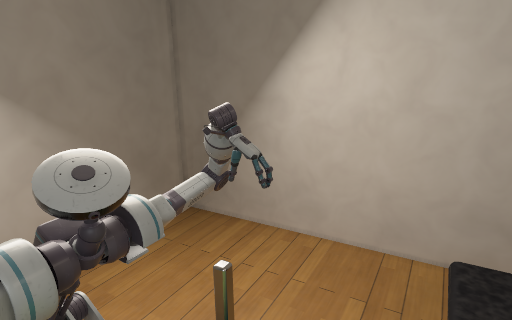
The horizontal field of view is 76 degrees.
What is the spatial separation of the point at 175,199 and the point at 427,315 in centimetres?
201.1

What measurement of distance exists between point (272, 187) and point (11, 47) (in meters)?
2.496

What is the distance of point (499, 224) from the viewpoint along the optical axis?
254.4cm

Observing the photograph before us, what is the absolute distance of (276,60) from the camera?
314.2cm

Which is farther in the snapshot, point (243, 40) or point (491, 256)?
point (243, 40)

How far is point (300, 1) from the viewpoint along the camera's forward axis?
290.0 centimetres

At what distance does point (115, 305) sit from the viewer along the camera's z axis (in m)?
2.427

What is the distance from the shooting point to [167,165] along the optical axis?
3.865m

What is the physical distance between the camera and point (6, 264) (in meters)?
0.780

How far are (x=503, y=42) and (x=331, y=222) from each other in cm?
198.1

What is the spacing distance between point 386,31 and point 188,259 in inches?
101.16

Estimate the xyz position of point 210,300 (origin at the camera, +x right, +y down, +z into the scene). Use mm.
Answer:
(-340, 1050, 2464)

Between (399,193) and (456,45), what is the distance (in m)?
1.236

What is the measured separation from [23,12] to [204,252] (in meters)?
2.405

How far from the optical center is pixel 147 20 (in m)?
3.375

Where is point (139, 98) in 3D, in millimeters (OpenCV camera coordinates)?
(-1203, -635, 3402)

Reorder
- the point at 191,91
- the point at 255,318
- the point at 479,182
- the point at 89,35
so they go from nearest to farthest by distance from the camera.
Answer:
the point at 255,318 → the point at 479,182 → the point at 89,35 → the point at 191,91

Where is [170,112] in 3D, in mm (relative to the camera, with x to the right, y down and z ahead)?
(-988, -549, 3807)

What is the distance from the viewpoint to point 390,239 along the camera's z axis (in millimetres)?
2998

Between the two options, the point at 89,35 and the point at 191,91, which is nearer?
the point at 89,35

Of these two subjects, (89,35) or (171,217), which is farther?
(89,35)

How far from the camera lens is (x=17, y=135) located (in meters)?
2.468

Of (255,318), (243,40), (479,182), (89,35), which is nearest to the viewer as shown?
(255,318)
